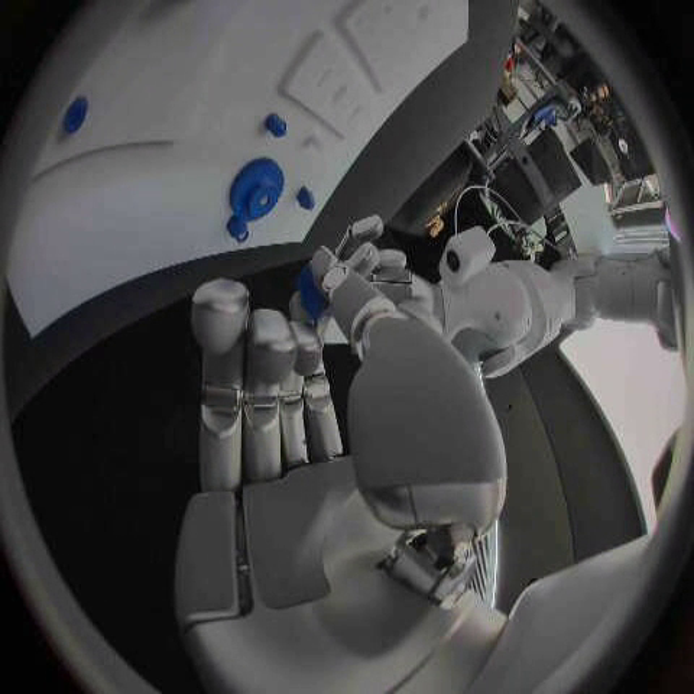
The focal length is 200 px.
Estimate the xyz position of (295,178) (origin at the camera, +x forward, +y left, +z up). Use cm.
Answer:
(20.1, 5.6, 16.4)

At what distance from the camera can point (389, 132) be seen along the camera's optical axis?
234 millimetres

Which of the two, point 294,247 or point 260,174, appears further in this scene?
point 294,247

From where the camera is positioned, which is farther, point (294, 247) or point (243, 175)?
point (294, 247)

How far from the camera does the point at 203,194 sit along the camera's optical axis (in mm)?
127

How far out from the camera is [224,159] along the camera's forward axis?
118mm

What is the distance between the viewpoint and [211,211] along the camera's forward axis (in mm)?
150

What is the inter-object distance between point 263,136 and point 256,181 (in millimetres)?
35

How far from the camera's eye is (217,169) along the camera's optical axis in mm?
120

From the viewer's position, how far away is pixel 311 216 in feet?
0.966

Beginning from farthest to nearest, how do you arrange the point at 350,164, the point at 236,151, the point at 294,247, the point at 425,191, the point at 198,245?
the point at 425,191
the point at 294,247
the point at 350,164
the point at 198,245
the point at 236,151

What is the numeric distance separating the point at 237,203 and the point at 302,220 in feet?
0.474

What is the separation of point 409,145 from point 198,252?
1.314ft

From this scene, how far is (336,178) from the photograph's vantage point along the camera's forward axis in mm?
254

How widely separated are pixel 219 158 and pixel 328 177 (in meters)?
0.168

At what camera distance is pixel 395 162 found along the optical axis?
32.8 centimetres

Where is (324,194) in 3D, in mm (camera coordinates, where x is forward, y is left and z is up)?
(270, 27, 190)

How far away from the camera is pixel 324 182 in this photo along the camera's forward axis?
0.245 meters

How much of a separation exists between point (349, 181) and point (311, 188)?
94 mm

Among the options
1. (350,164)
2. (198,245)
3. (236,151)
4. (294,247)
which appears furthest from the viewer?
(294,247)

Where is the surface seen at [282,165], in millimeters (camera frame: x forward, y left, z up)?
(170, 64, 156)

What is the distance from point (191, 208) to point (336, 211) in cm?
28.1
